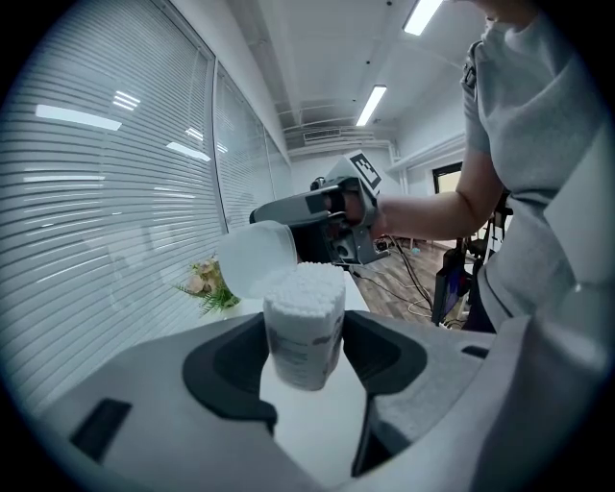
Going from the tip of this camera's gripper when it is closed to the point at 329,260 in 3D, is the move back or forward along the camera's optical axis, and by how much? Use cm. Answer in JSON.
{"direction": "forward", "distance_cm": 8.8}

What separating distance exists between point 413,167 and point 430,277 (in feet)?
9.868

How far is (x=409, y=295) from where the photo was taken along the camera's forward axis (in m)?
1.595

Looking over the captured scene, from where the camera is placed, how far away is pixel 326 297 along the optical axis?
0.071 metres

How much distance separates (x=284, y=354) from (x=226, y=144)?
105.3 cm

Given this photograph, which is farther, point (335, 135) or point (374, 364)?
point (335, 135)

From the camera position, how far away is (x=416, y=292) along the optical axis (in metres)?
1.609

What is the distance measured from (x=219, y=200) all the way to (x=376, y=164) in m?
4.416

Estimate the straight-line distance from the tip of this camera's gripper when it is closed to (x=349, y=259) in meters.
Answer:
0.101

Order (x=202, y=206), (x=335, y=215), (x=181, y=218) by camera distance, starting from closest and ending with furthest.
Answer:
(x=335, y=215)
(x=181, y=218)
(x=202, y=206)

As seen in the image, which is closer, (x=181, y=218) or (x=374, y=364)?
(x=374, y=364)

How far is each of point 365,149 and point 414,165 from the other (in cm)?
143.3

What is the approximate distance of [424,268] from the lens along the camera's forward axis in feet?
7.013

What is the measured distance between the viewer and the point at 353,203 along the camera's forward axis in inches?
6.77

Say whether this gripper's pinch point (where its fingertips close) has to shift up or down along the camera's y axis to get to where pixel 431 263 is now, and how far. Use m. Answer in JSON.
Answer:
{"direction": "down", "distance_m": 0.292}

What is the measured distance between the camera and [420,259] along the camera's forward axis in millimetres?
2476

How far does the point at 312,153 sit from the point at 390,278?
3.644 m

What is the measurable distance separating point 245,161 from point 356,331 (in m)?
1.249

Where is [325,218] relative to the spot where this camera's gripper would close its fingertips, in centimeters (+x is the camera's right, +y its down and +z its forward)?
(1.3, -8.3, 4.5)

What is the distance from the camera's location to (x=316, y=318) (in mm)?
61

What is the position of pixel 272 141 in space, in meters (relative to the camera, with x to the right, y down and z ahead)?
(-0.508, -1.567, 1.890)

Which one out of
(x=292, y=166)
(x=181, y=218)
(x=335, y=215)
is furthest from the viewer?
(x=292, y=166)

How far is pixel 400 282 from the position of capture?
75.20 inches

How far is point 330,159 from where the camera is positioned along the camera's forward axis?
145.07 inches

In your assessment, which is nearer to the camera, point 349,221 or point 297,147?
point 349,221

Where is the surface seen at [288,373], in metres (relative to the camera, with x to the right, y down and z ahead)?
(-0.011, 0.081, 0.074)

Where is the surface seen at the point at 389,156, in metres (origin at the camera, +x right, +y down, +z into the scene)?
(2.464, -2.644, 3.549)
